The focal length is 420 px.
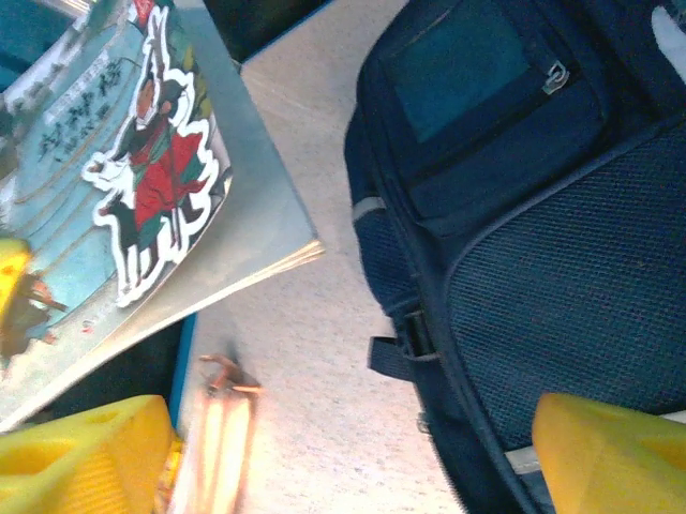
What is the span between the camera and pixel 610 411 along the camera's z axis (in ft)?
0.260

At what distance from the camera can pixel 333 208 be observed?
1.440 ft

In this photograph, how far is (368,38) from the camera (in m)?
0.449

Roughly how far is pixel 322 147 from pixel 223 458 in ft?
1.202

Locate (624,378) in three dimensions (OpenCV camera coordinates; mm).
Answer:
(106, 44, 157)

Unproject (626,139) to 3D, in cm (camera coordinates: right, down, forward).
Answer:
(12.0, -5.2, 17.7)

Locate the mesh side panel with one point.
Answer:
[579, 311]

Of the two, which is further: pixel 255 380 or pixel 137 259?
pixel 255 380

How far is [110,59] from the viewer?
224 millimetres

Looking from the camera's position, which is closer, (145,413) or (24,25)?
(145,413)

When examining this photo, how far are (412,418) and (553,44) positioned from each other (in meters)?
0.262

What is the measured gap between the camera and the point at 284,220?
165mm

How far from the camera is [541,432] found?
0.090 m

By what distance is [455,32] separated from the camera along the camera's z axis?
0.266 meters

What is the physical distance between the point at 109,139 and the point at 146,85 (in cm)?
3.2

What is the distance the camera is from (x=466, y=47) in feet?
0.841

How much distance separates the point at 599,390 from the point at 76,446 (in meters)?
0.172

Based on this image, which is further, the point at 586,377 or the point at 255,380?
the point at 255,380
